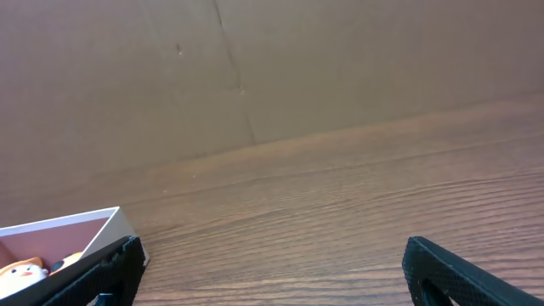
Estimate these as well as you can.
Q1. Give the horizontal offset in the image from the fingertips to the plush duck at (23,273). In centimetres, please. A rough figure will do. Just the number. Use signs: + is right.
A1. -31

Q2. How far does the hand have to reach forward to get level with the plush duck at (23,273)? In centimetres, please. A rough figure will do. Just the number.
A2. 18

